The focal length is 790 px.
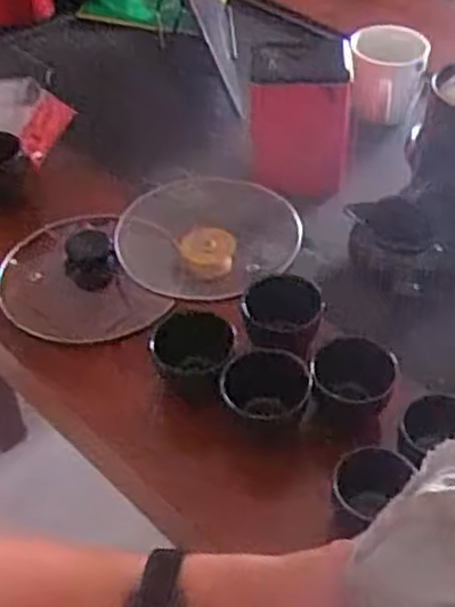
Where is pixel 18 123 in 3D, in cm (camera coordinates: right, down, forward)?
(-21.7, -18.8, 84.6)

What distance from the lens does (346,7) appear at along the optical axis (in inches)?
46.23

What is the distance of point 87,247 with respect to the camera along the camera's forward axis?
68.5 cm

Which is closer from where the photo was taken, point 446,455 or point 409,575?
point 409,575

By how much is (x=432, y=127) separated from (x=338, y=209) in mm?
123

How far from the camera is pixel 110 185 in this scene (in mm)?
778

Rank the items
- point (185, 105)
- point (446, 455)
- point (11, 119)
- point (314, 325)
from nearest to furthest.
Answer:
point (446, 455) → point (314, 325) → point (11, 119) → point (185, 105)

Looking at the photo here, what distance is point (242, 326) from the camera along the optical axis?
1.937 ft

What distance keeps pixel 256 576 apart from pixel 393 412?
17.1 cm

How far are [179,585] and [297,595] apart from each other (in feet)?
0.235

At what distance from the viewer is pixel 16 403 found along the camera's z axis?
1.411 meters

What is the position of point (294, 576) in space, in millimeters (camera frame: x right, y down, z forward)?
(37, 150, 433)

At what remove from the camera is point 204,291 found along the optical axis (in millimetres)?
628

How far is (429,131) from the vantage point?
2.263ft

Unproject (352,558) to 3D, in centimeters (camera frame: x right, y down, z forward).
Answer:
(6.5, 13.3, 40.7)

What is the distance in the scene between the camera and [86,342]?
63.9 centimetres

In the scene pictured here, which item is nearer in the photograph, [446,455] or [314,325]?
[446,455]

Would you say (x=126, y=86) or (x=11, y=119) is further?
(x=126, y=86)

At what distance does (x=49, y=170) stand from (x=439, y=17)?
648mm

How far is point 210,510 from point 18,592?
0.181 m

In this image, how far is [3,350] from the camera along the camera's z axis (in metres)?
0.648

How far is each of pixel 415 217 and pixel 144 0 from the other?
607 mm

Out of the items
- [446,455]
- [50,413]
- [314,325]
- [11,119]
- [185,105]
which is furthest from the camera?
[185,105]
